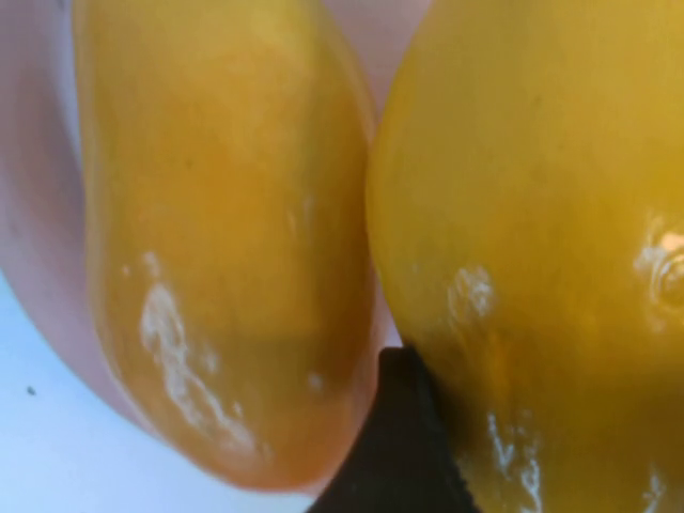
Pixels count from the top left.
Question: Would you say point column 175, row 82 is behind point column 387, row 440, depth-wise, from the camera's view? Yes or no?
Answer: Yes.

Question: Checking: how far is point column 175, row 82 from point column 107, row 475 (inches)? Spell it out.
Answer: Six inches.

Question: Out of point column 315, row 285 and point column 522, row 394, which is closer in?
Answer: Point column 522, row 394.

Question: Depth check: which is nearer the camera, point column 107, row 475 or point column 319, row 322?
Answer: Point column 319, row 322.

Question: Looking at this photo, what's the depth of point column 542, row 408 (inches)? Spell it out.
Answer: Four inches.

Question: What's the as-the-crow-flies distance from point column 542, row 408 to point column 319, row 322 (inches)? Spell it out.
Answer: Two inches.

Question: Checking: how far is point column 522, row 394 from point column 315, row 285 (inches)? Spell it out.
Answer: Two inches.

